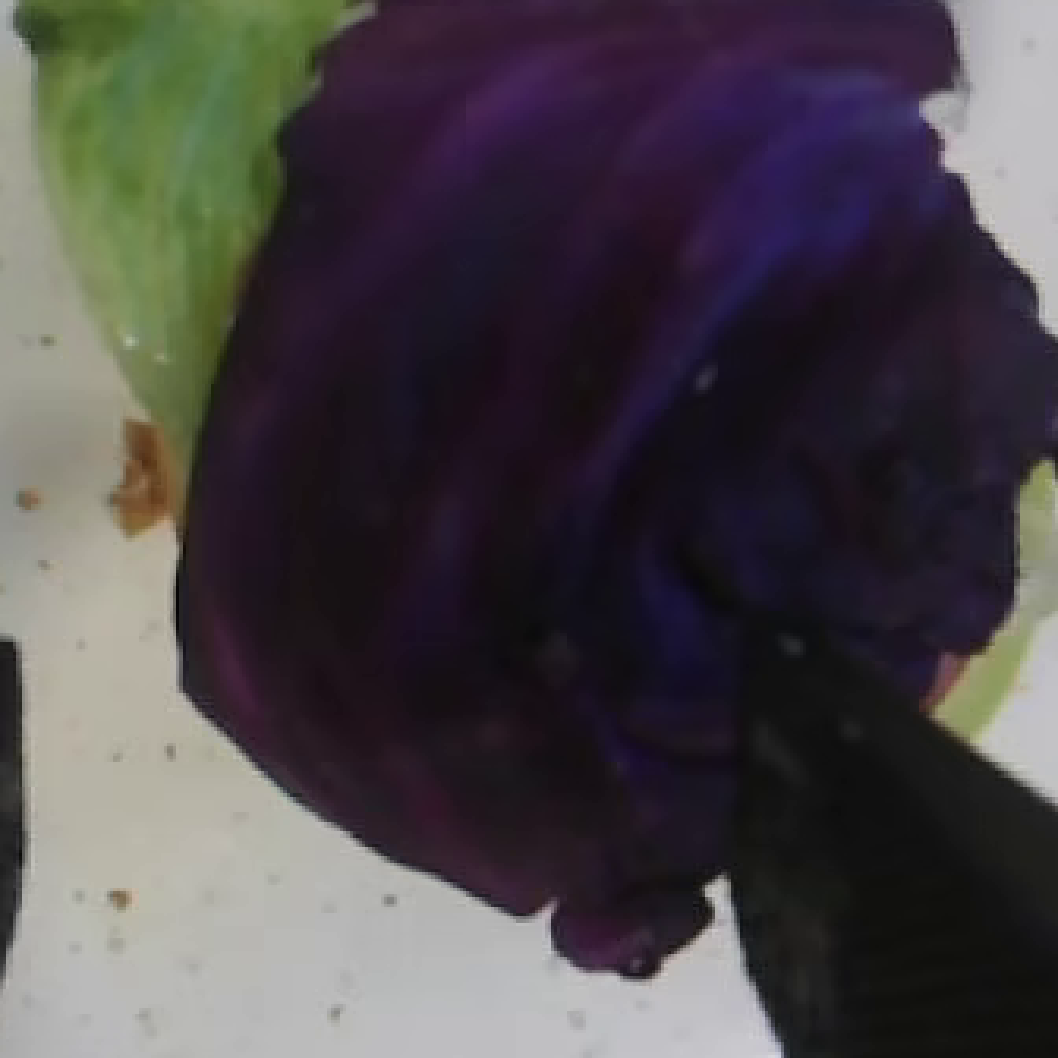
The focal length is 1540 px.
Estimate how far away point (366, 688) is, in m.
0.14
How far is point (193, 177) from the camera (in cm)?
14.4
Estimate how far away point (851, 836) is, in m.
0.10
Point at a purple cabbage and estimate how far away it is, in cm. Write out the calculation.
Position in the image: (618, 414)
Endpoints: (272, 233), (1009, 610)
Size in the image = √((1009 - 272)² + (610 - 233)²) = 828 px
Real size ≈ 7.6 cm
Depth = focal length · real size / size in the image = 1540 · 7.6 / 828 = 14.1 cm
